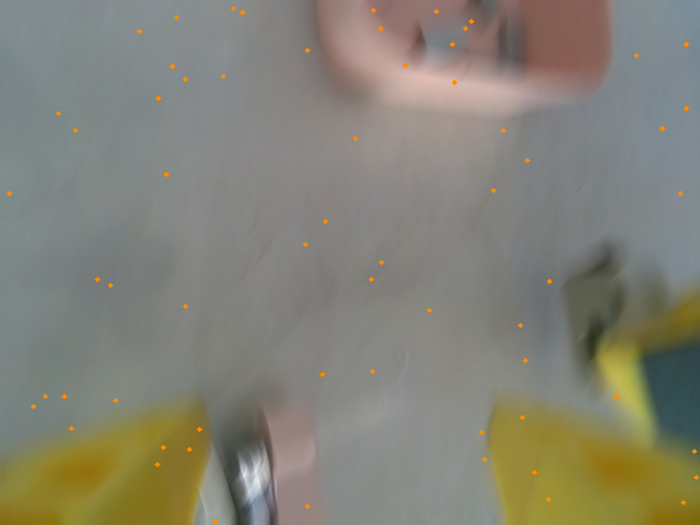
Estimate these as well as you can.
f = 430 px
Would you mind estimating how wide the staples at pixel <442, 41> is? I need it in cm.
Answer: 1.2
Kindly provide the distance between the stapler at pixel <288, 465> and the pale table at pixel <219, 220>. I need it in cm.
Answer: 8.6
